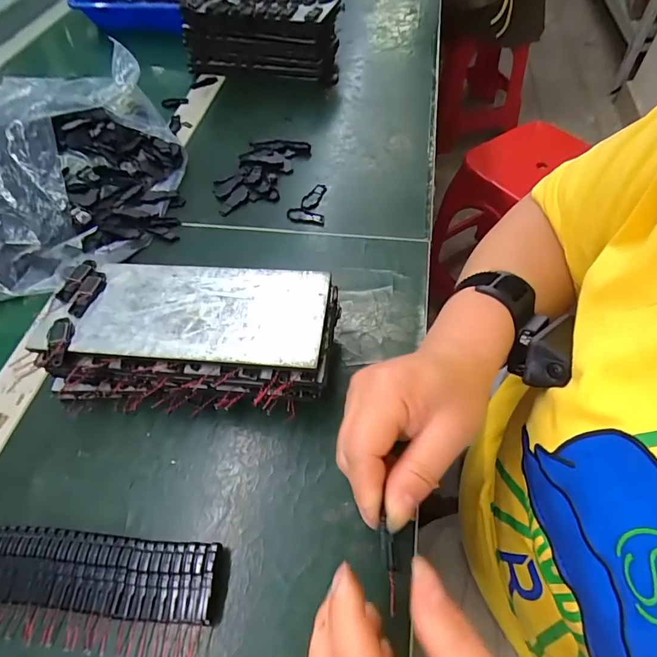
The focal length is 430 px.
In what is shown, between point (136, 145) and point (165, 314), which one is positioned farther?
point (136, 145)

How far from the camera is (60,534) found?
25.9cm

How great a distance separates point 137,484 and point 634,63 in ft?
7.51

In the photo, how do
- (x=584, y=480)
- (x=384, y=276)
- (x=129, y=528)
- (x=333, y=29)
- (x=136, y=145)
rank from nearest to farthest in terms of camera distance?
(x=584, y=480) < (x=129, y=528) < (x=384, y=276) < (x=136, y=145) < (x=333, y=29)

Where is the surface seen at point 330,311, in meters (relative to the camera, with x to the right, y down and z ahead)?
(0.001, -0.012, 0.296)

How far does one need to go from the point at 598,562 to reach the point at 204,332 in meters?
0.26

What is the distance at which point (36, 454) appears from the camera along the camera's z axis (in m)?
0.31

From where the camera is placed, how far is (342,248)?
418 millimetres

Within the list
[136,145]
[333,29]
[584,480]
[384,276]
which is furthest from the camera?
[333,29]

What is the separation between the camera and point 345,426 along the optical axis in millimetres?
230

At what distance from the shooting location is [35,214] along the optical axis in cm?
36.3

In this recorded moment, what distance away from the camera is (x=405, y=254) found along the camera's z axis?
403 millimetres

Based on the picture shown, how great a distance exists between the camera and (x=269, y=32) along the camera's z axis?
56.0 centimetres

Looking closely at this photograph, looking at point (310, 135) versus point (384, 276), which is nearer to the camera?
point (384, 276)

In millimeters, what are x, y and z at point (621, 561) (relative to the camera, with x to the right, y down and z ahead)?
(139, 111, 203)

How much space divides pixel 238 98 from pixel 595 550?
616 mm

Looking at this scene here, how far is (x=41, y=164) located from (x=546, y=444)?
0.45 meters

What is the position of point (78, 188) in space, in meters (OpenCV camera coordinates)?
(-0.284, -0.158, 0.482)

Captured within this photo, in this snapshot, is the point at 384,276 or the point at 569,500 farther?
the point at 384,276

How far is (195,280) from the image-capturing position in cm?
31.1

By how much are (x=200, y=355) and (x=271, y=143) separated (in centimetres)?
32.2

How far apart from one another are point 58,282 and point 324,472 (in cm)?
29.6

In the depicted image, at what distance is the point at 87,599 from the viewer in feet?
0.79
